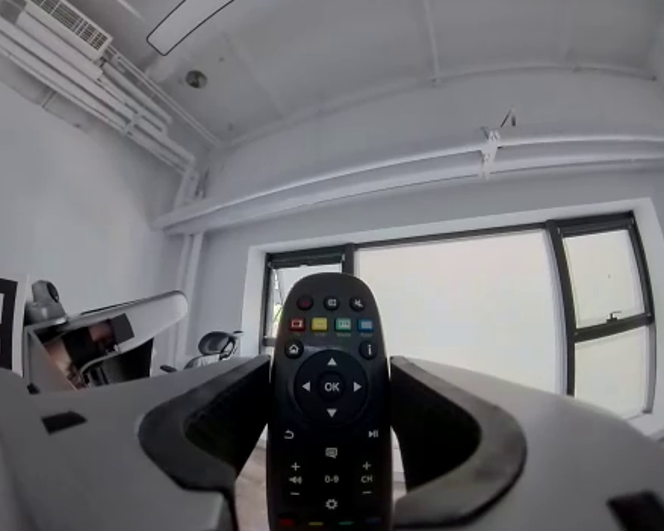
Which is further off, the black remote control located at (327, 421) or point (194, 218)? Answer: point (194, 218)
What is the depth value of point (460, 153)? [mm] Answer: 1144 mm
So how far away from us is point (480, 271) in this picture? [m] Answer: 1.582 m
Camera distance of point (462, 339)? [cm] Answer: 153.4 cm
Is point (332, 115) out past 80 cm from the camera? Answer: yes
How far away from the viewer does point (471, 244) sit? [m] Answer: 1.650 m
